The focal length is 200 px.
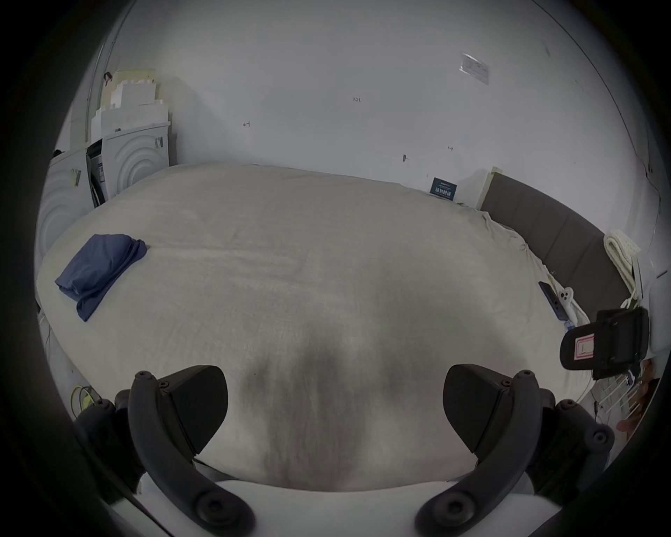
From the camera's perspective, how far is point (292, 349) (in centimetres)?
20.7

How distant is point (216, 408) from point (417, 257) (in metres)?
0.428

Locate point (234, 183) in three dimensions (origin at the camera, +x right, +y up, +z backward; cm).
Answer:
(-38.1, 32.1, -63.2)

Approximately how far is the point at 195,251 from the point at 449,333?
0.448 meters

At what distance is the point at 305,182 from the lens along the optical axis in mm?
736

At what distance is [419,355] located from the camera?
227 mm

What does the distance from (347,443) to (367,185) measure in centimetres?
94.8

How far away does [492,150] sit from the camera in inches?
34.32

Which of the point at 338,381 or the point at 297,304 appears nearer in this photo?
the point at 338,381

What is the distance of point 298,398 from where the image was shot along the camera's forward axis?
16.5 centimetres

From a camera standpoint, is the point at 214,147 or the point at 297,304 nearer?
the point at 297,304

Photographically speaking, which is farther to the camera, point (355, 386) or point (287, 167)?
point (287, 167)

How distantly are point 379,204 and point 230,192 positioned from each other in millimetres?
499

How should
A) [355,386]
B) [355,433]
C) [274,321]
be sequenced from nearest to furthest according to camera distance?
[355,433] < [355,386] < [274,321]

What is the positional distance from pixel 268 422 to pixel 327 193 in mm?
645

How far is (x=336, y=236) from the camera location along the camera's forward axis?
1.367ft

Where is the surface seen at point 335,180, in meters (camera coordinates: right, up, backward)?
(-0.005, 0.407, -0.853)

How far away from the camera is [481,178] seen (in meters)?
0.999

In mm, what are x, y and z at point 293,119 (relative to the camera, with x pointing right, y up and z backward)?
(-246, 864, -915)

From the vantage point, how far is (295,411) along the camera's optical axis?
0.505 ft

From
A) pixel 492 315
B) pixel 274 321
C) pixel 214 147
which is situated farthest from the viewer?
pixel 214 147

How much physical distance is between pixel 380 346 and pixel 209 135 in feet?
4.980

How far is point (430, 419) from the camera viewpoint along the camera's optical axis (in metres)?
0.159
